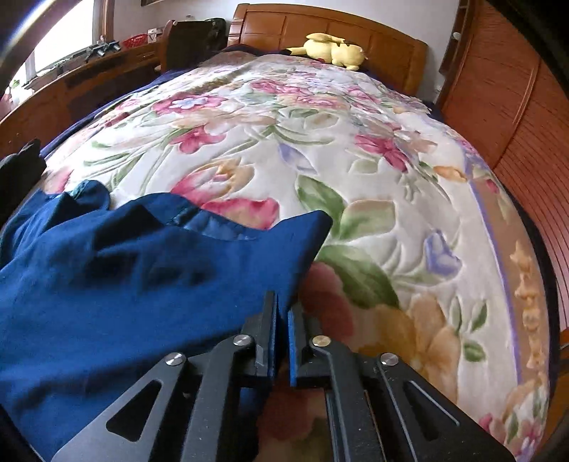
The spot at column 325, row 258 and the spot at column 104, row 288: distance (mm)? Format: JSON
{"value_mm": 253}
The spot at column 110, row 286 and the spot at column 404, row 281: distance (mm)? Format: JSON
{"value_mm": 345}
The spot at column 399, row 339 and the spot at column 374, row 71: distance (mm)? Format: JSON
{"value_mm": 1555}
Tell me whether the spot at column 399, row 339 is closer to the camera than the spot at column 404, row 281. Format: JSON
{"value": true}
